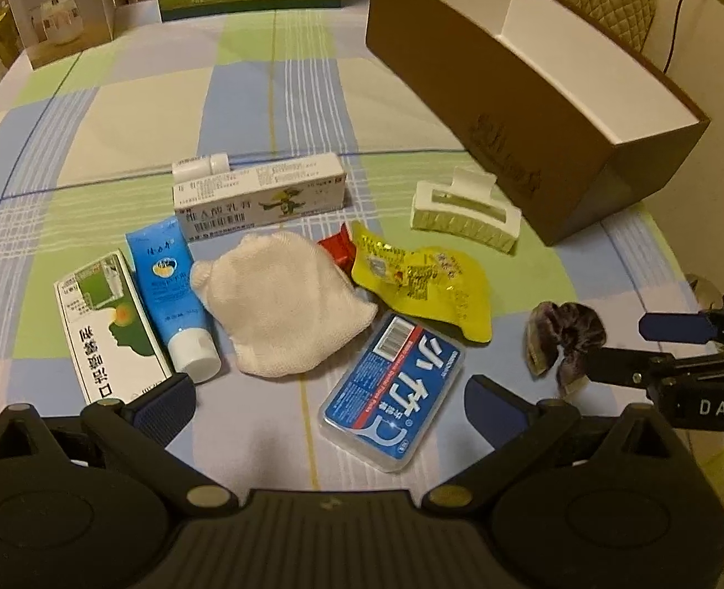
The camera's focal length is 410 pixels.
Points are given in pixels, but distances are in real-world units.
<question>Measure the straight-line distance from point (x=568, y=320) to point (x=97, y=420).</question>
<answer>Roughly 26.4 cm</answer>
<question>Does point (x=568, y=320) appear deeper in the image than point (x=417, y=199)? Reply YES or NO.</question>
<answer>NO</answer>
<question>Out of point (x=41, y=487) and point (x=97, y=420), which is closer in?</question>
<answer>Point (x=41, y=487)</answer>
